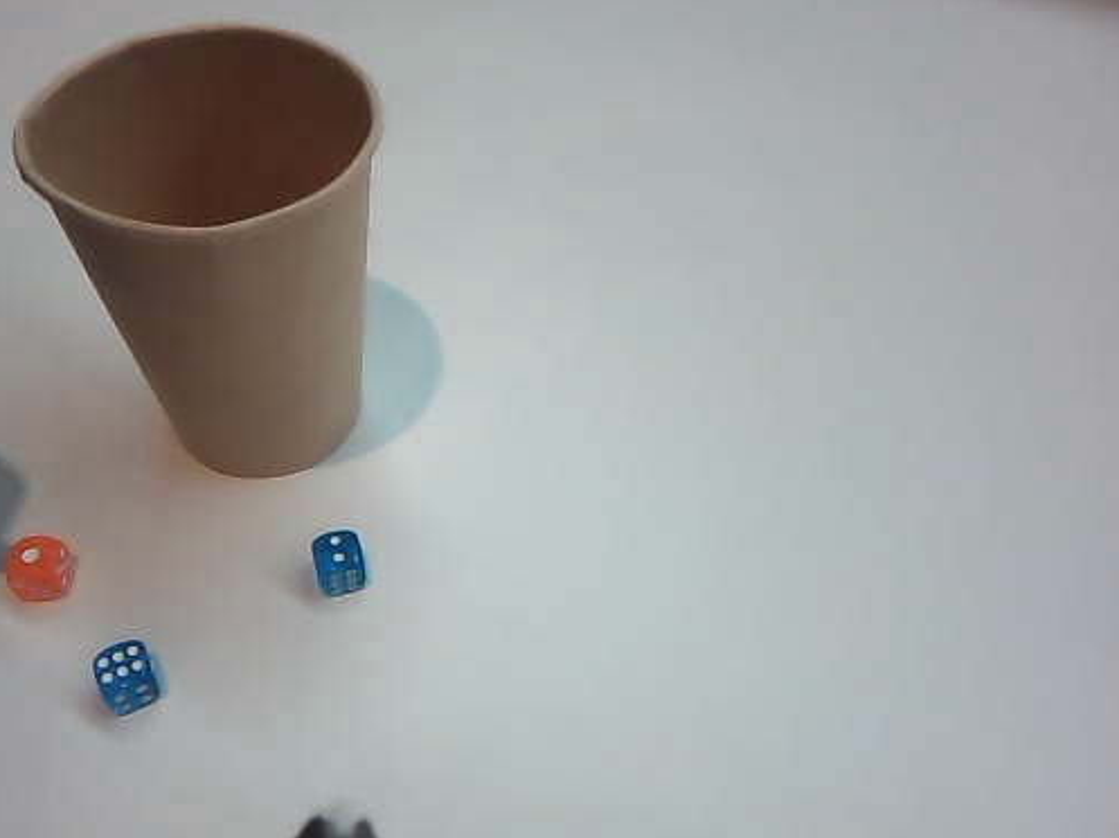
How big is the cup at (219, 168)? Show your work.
Real size ≈ 10.2 cm
Edges: (141, 39), (359, 399)
Size in the image = √((359 − 141)² + (399 − 39)²) = 421 px
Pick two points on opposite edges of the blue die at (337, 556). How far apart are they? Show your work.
Real size ≈ 1.5 cm
Edges: (333, 532), (345, 592)
Size in the image = √((345 − 333)² + (592 − 532)²) = 61 px
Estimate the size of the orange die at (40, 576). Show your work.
Real size ≈ 1.5 cm
Edges: (40, 537), (40, 600)
Size in the image = 600 − 537 = 63 px
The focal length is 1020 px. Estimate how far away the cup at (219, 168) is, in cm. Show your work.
Depth = focal length × real size ÷ size in the image = 1020 × 10.2 ÷ 421 = 24.7 cm
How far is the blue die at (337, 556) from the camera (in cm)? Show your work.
Depth = focal length × real size ÷ size in the image = 1020 × 1.5 ÷ 61 = 25.1 cm
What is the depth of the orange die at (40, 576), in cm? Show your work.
Depth = focal length × real size ÷ size in the image = 1020 × 1.5 ÷ 63 = 24.3 cm
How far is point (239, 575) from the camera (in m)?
0.255
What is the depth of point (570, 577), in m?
0.252
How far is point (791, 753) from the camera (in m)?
0.223
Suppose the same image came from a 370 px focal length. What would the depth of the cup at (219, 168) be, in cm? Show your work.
Depth = focal length × real size ÷ size in the image = 370 × 10.2 ÷ 421 = 9.0 cm
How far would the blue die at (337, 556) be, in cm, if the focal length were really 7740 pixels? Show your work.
Depth = focal length × real size ÷ size in the image = 7740 × 1.5 ÷ 61 = 190.3 cm
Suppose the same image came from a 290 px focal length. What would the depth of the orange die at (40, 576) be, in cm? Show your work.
Depth = focal length × real size ÷ size in the image = 290 × 1.5 ÷ 63 = 6.9 cm
